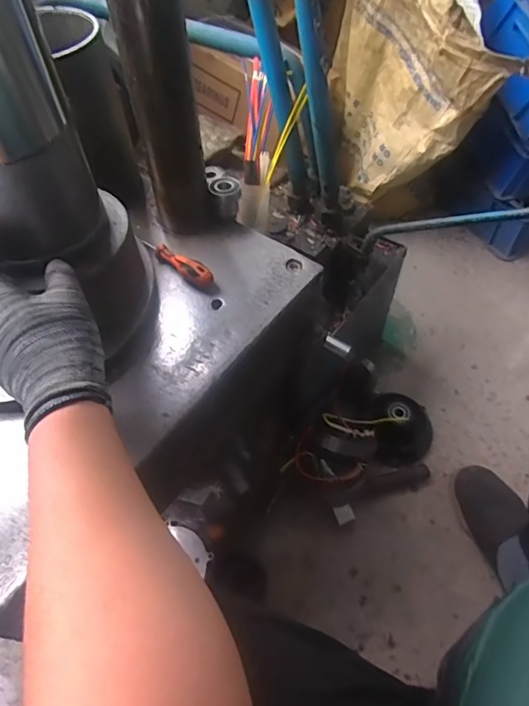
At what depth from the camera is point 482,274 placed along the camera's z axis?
1218 millimetres

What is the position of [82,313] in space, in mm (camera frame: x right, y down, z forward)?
(-141, -31, 375)

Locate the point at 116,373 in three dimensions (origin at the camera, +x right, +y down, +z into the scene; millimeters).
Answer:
(-146, 20, 474)

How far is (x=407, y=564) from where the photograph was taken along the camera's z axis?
2.617 feet

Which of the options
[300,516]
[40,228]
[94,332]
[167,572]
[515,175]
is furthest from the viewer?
[515,175]

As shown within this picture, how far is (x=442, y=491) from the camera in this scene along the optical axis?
0.853 meters

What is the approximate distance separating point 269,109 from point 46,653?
0.624 meters

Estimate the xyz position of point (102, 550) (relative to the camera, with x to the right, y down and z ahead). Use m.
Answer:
(-0.088, 0.108, 0.263)

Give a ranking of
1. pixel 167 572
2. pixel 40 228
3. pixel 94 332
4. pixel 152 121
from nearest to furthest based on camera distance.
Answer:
pixel 167 572
pixel 94 332
pixel 40 228
pixel 152 121

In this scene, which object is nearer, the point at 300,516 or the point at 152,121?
the point at 152,121

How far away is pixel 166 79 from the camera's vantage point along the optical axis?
44.9 cm

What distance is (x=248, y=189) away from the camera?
645mm

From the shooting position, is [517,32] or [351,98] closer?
[517,32]

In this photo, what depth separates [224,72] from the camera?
100.1cm

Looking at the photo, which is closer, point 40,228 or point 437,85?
point 40,228

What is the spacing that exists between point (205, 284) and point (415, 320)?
27.34 inches

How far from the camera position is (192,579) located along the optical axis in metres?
0.285

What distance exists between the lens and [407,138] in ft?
3.337

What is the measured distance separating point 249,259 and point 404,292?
0.665 metres

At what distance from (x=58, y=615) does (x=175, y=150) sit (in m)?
0.440

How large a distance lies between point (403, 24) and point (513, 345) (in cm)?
68.7

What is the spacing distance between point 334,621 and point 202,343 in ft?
1.708

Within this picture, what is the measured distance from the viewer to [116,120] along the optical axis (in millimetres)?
579
